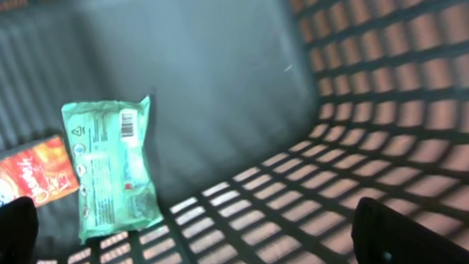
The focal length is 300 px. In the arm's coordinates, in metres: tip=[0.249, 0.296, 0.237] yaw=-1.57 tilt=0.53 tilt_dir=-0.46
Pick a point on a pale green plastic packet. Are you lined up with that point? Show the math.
Pale green plastic packet: at (104, 123)
Where the gripper would land: (136, 147)
Error right in the image ≈ -0.030 m
Error up in the image ≈ 0.022 m
Image right, in the arm's axes = (cos(yaw), sin(yaw)) = (cos(-1.57), sin(-1.57)) = (0.001, -1.000)
Image up, in the arm's axes = (-sin(yaw), cos(yaw)) = (1.000, 0.001)
Move = error right * image right + error up * image up = -0.030 * (0.001, -1.000) + 0.022 * (1.000, 0.001) = (0.022, 0.030) m
Goal = tip + move = (0.249, 0.296) + (0.022, 0.030) = (0.271, 0.326) m
Distance to move = sqrt(0.022^2 + 0.030^2) = 0.037 m
Lined up (within 0.02 m)? 0.037 >= 0.02, so no
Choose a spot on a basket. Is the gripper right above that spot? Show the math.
Basket: at (377, 137)
Where the gripper would land: (136, 147)
Error right in the image ≈ 0.207 m
Error up in the image ≈ 0.014 m
Image right, in the arm's axes = (cos(yaw), sin(yaw)) = (cos(-1.57), sin(-1.57)) = (0.001, -1.000)
Image up, in the arm's axes = (-sin(yaw), cos(yaw)) = (1.000, 0.001)
Move = error right * image right + error up * image up = 0.207 * (0.001, -1.000) + 0.014 * (1.000, 0.001) = (0.014, -0.207) m
Goal = tip + move = (0.249, 0.296) + (0.014, -0.207) = (0.263, 0.089) m
Distance to move = sqrt(0.014^2 + (-0.207)^2) = 0.207 m
Lined up (within 0.02 m)? 0.207 >= 0.02, so no
